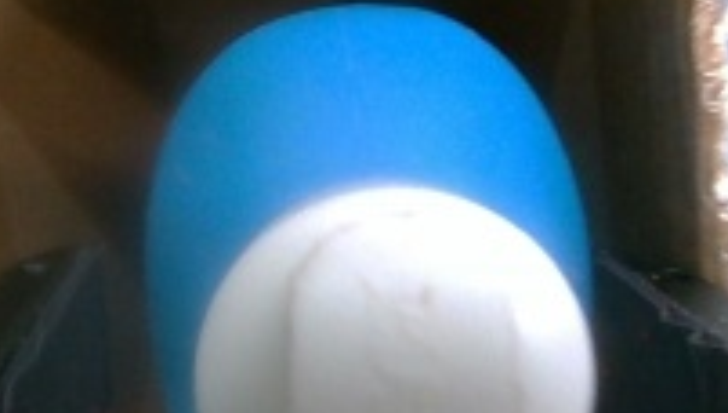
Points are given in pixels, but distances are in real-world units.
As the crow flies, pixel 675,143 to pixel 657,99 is 0.006 m.
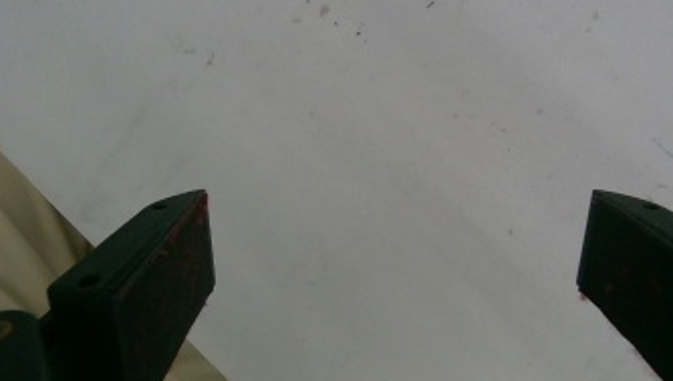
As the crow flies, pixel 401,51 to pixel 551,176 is 0.102 m.
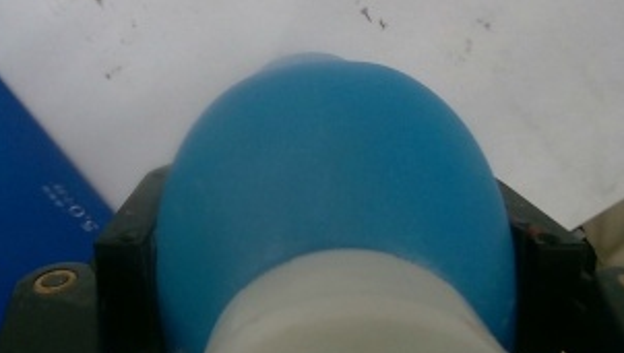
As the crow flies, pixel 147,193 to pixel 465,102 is 0.200 m.
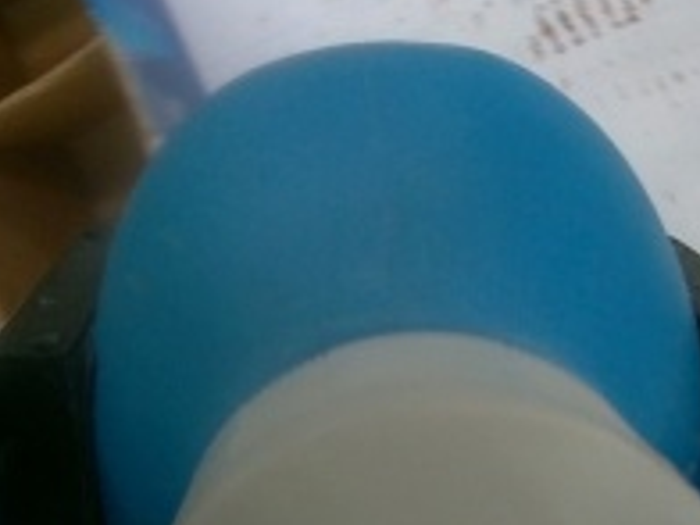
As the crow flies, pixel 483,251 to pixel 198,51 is 0.409 m.
